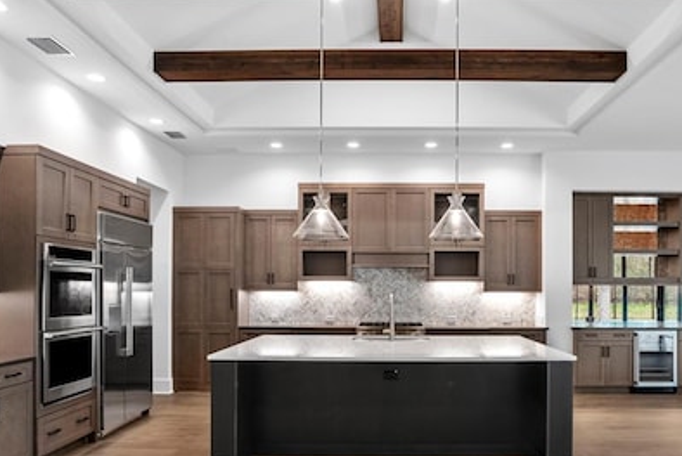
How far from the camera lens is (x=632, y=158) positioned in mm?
7400

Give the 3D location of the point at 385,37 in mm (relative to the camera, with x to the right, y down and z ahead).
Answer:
(421, -1735, 5667)

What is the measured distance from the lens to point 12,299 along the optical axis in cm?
433

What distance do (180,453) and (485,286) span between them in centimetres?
427

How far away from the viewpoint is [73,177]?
492 cm

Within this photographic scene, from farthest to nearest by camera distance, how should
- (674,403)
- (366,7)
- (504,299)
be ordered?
(504,299)
(674,403)
(366,7)

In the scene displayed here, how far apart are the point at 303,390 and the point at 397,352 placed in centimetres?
84

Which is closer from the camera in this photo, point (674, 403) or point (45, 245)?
point (45, 245)

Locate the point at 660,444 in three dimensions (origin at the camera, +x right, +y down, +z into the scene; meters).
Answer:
(2.67, 1.81, 4.71)

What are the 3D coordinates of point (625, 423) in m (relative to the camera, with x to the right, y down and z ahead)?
(2.75, 1.88, 5.47)

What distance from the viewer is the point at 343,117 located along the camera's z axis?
670 centimetres

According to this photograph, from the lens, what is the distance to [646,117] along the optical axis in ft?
19.4

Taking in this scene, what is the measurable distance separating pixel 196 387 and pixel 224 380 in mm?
3366

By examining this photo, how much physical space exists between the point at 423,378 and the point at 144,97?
361cm

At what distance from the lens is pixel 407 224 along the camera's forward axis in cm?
747

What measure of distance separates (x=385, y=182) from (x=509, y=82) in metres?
2.07

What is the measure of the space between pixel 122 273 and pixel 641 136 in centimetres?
567

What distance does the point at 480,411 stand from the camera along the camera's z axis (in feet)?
14.5

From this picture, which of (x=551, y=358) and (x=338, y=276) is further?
(x=338, y=276)

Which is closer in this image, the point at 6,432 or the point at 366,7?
the point at 6,432

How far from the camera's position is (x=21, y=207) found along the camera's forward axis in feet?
14.5

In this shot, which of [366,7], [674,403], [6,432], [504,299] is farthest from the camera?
[504,299]

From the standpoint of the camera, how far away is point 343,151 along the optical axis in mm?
7704
